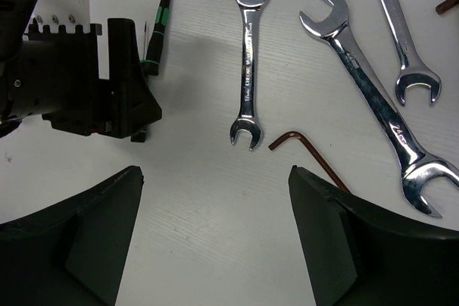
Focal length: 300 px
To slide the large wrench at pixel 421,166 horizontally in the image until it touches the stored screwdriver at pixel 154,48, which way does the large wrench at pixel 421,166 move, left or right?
Left
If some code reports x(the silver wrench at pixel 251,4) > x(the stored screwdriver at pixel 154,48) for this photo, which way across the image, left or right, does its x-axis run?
Right
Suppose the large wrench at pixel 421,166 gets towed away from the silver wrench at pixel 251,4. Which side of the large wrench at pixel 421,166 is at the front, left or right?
Right
